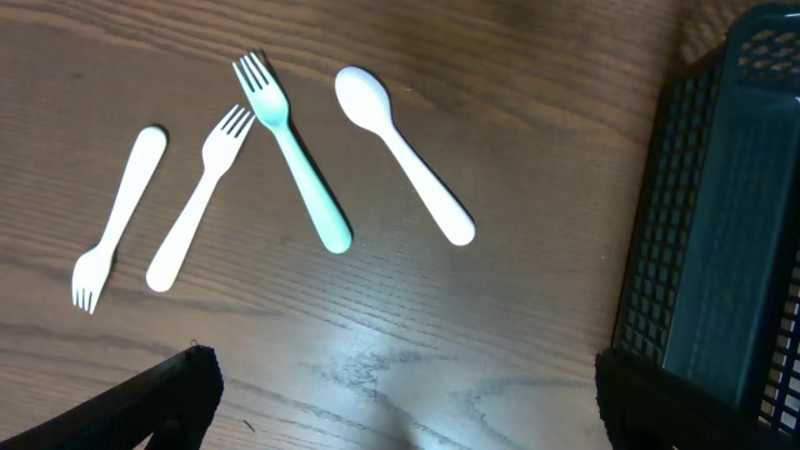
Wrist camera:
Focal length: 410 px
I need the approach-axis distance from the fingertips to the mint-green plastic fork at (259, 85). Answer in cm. 25.0 cm
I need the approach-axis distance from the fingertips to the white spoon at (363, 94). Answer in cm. 24.4 cm
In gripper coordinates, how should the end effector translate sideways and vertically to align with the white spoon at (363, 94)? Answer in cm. 3.0 cm left, 2.7 cm up
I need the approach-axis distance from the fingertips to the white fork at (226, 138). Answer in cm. 23.6 cm
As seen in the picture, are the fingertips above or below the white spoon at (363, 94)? Below
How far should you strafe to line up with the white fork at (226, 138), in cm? 13.5 cm left
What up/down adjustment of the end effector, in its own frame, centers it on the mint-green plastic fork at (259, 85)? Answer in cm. 3.3 cm up
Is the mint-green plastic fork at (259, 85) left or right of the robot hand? Left
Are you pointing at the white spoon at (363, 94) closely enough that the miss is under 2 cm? Nope
